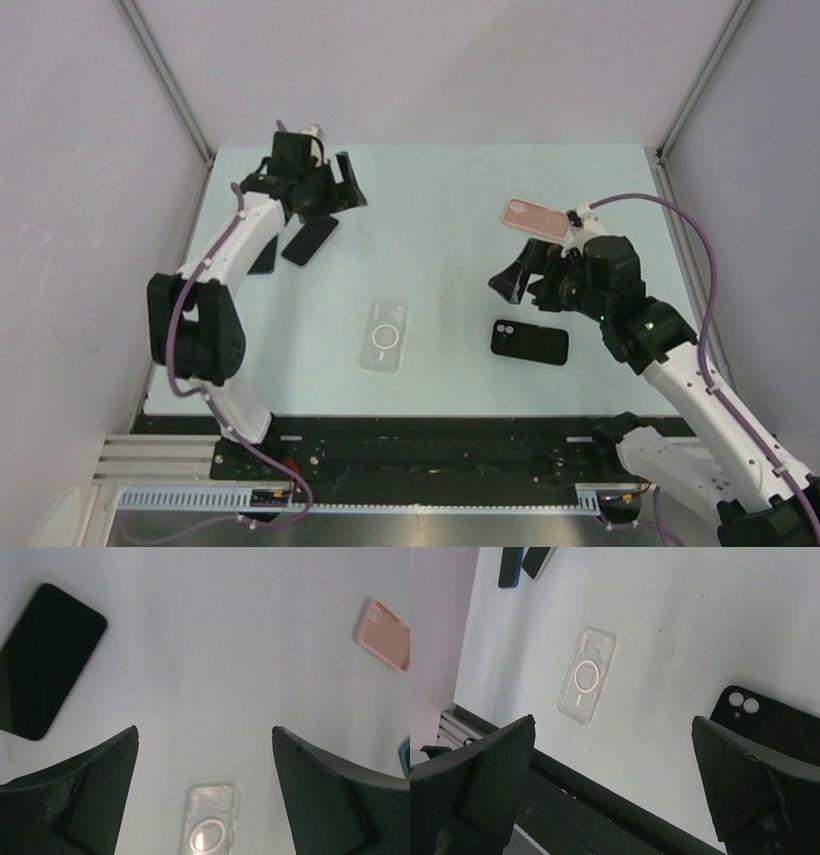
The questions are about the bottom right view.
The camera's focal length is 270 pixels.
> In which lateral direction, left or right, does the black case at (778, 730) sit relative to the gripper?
right
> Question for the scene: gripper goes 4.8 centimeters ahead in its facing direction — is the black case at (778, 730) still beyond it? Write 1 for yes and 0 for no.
1
